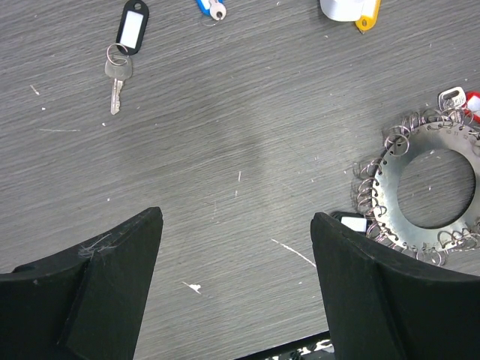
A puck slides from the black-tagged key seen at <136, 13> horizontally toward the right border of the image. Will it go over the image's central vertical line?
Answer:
yes
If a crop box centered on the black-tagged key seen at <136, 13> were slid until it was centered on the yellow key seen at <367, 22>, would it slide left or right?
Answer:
right
